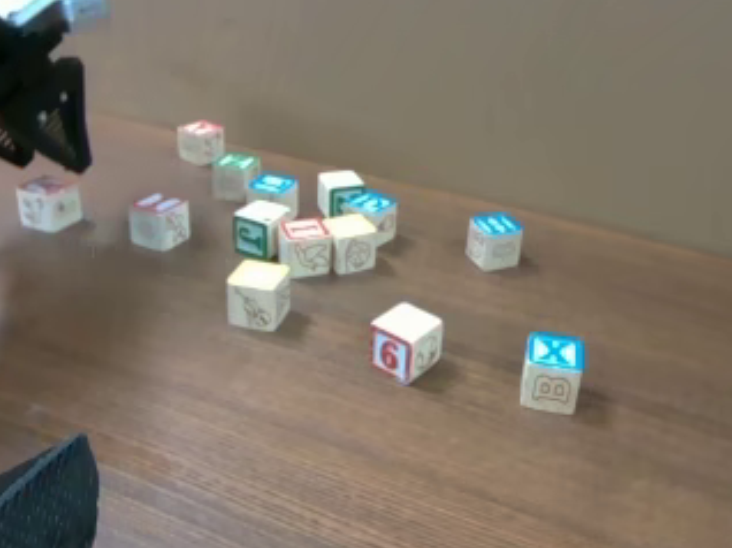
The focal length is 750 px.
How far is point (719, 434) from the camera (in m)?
0.402
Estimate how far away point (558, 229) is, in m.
0.619
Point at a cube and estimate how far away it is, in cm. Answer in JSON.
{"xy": [406, 328], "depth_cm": 41.3}
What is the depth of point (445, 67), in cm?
63.3
